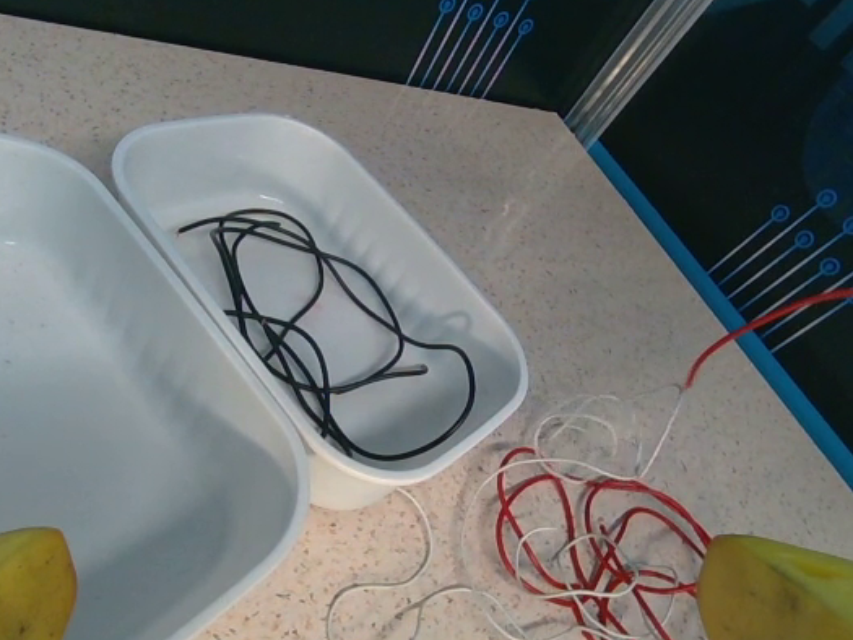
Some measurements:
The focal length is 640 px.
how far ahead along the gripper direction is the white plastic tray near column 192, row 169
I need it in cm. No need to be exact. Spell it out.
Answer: thirty-two centimetres
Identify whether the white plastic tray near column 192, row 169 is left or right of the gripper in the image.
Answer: left
